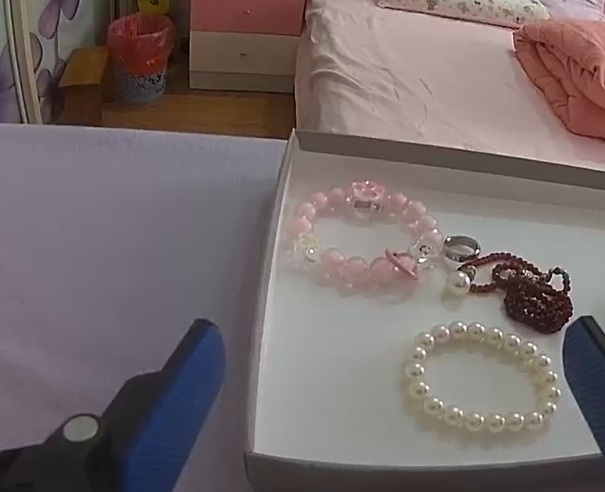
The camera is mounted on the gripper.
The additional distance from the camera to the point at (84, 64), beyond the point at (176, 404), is one hundred forty-seven centimetres.
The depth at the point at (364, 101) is one hundred six centimetres.
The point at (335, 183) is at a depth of thirty centimetres.
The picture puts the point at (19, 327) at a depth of twenty-two centimetres.
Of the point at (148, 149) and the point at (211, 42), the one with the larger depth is the point at (211, 42).
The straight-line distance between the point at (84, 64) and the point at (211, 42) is fifty centimetres.
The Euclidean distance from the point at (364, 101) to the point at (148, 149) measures eighty centimetres.
